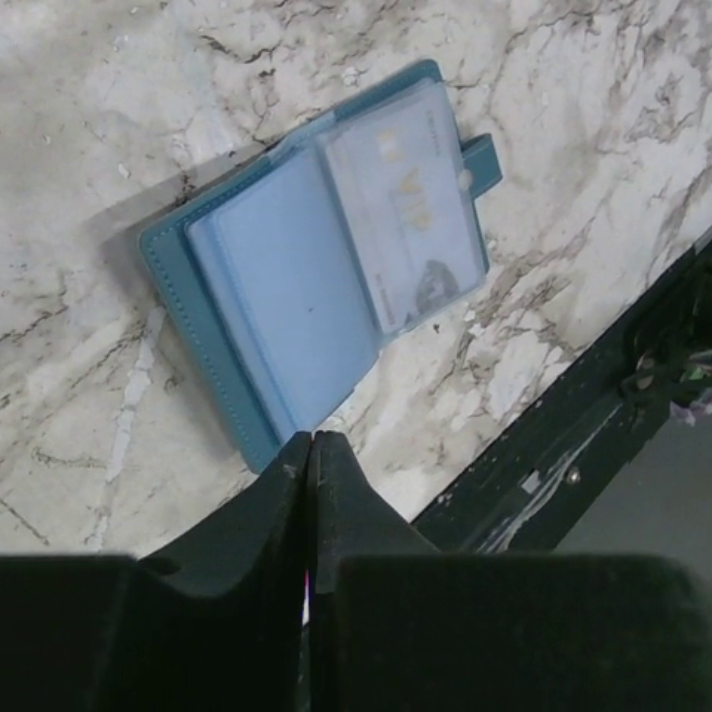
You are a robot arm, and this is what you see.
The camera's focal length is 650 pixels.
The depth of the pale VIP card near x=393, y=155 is 25.3 cm.
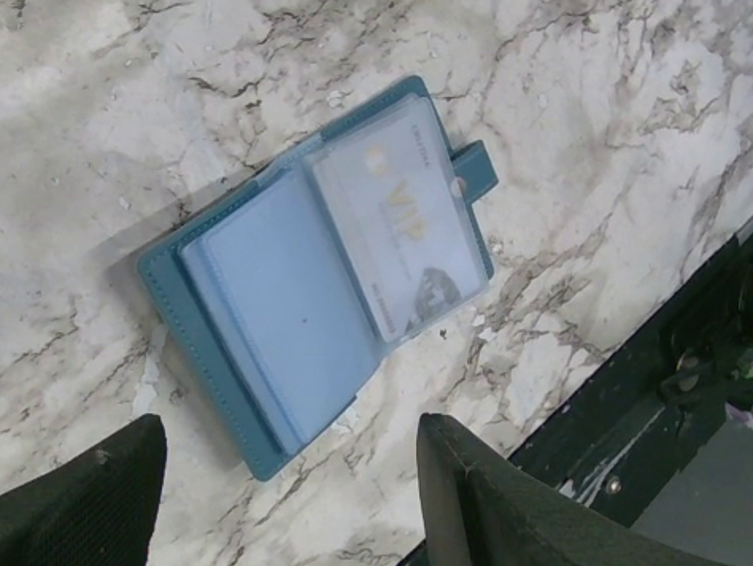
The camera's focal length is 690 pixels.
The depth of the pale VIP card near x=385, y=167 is 28.5 cm.
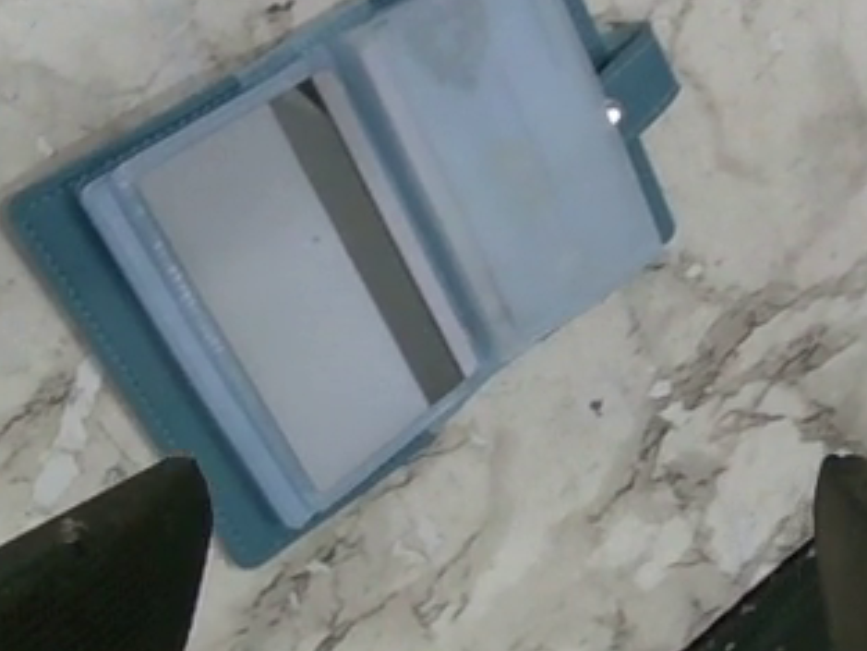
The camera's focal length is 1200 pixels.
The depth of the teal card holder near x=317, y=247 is 27.9 cm.
